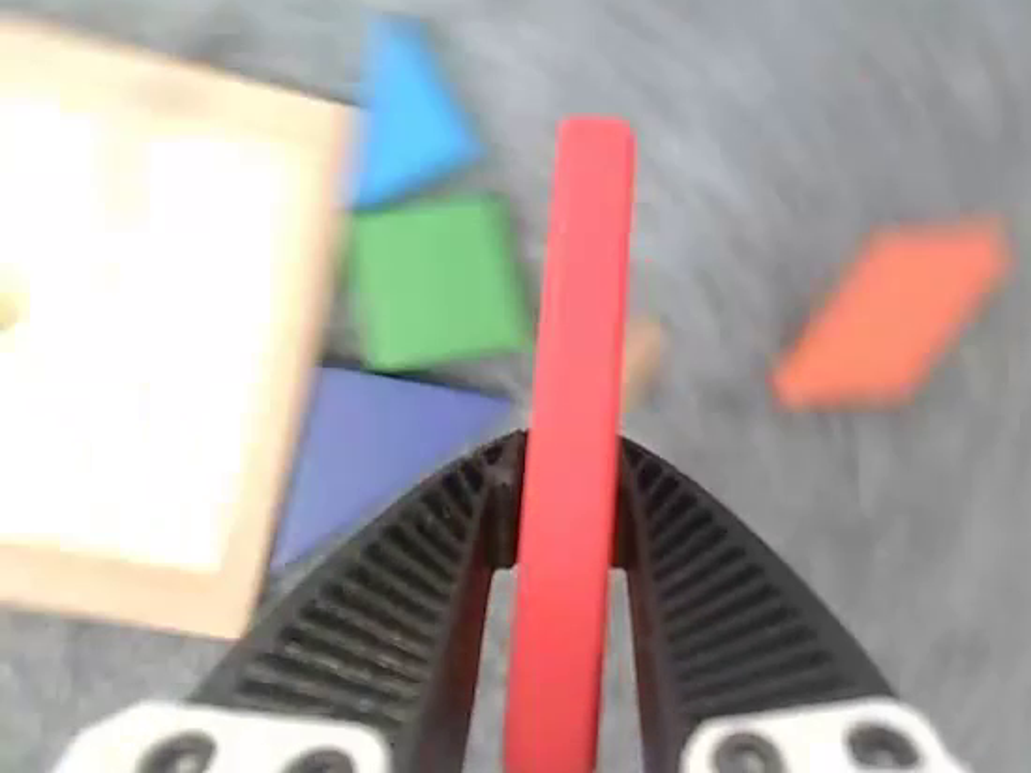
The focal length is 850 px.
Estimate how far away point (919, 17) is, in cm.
22.5
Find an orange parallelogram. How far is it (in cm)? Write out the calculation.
Pixel: (893, 310)
Opposite edges: (822, 408), (966, 220)
Span in pixels = sqrt((966 - 822)^2 + (408 - 220)^2) = 237 px
Physical span ≈ 6.4 cm
Depth = focal length * physical span / span in pixels = 850 * 6.4 / 237 = 23.0 cm
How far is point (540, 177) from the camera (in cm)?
20.8
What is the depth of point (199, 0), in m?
0.19
